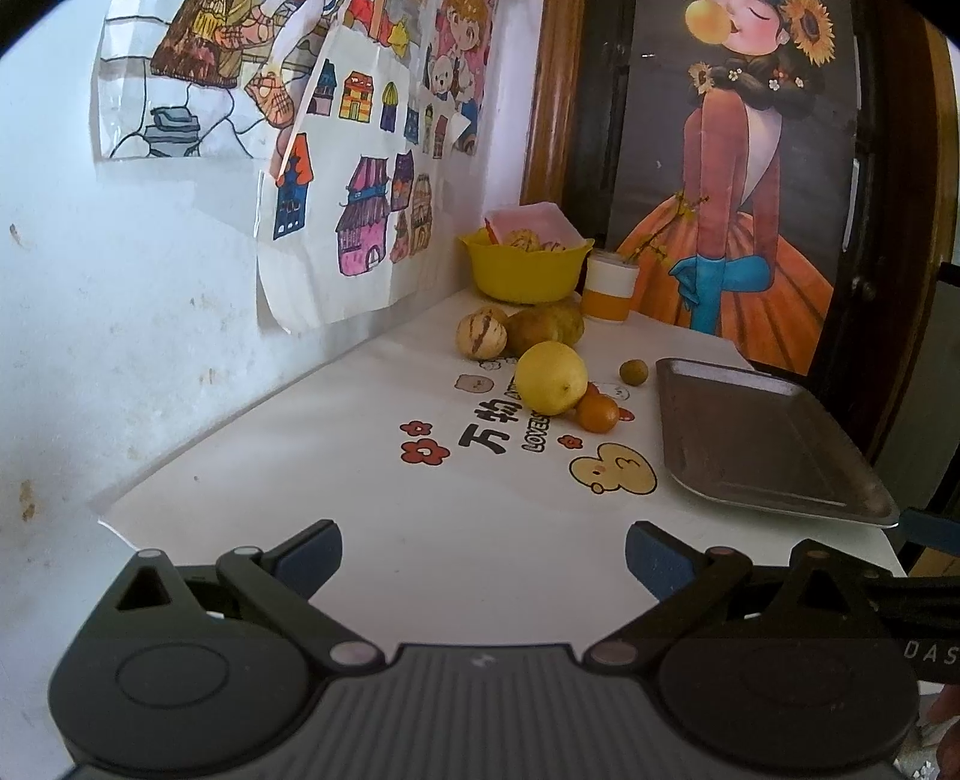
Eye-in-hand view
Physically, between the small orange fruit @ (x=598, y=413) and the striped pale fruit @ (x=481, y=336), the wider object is the striped pale fruit.
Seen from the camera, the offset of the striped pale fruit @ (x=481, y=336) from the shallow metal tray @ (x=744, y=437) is 23.9 centimeters to the left, 9.3 centimeters up and 5.9 centimeters forward.
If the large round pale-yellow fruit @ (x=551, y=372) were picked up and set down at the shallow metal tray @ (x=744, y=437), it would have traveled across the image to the right.
